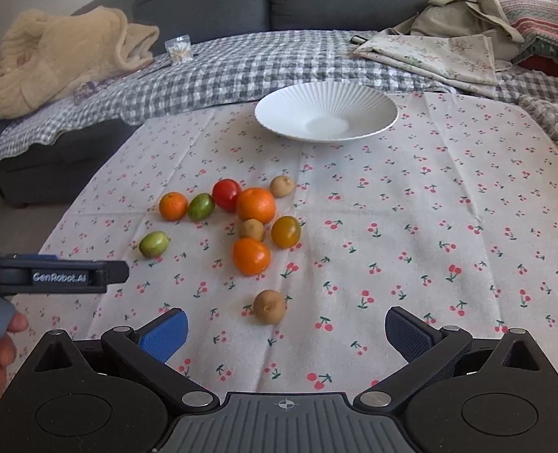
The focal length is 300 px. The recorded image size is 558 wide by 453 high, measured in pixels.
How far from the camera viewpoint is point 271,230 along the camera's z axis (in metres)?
0.308

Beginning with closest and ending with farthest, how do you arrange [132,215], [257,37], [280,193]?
[280,193] < [132,215] < [257,37]

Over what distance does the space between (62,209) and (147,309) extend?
112.6cm

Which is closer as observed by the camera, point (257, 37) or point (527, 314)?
point (527, 314)

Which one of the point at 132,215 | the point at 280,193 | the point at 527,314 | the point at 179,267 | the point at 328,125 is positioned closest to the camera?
the point at 527,314

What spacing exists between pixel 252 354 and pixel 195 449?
0.199m

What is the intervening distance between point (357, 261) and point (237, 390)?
0.157 meters

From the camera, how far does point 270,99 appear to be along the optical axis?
0.476 metres

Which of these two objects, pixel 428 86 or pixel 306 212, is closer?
pixel 306 212

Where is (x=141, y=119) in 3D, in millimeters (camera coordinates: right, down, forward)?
(-331, -259, 648)

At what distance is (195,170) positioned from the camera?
441 millimetres

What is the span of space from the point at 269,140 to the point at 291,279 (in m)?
0.259

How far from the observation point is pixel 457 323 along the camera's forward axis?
0.213 meters

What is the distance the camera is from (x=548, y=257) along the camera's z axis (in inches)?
8.86

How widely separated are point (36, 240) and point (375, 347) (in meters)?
1.341

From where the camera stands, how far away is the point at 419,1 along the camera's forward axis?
70.9cm

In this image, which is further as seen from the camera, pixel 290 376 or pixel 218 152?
pixel 218 152

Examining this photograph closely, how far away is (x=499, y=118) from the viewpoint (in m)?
0.409

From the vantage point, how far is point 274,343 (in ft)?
0.764

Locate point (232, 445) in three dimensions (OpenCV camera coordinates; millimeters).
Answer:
(-9, 38, 43)

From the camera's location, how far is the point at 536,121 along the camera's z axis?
1.237 ft

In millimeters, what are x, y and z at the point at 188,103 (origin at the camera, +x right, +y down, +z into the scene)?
(-199, -270, 611)

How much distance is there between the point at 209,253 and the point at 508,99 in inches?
24.47
